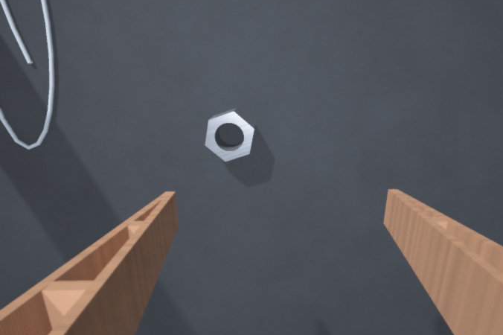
How far left or right of the fingertips is the spot at x=367, y=230? Report lengths in m. -> Right by 0.079 metres
find the forward offset of the nut from the fingertips along the gripper's axis
Report lengths in m. -> Around 0.085 metres
from the fingertips, is the spot at x=149, y=186 under 0.24 metres away -> Yes
Approach-axis distance from fingertips to the spot at x=367, y=230, please. Report lengths in m. -> Around 0.089 metres
From what the wrist cam shows, up or down to be dead-on the spot at x=367, y=230? -> Down
Test item: indicate whether the nut is located left or right of the gripper. -> Left
Based on the wrist camera, what up or down move of the end effector aligns it with the nut? Report lengths in m. -> Up by 0.003 metres
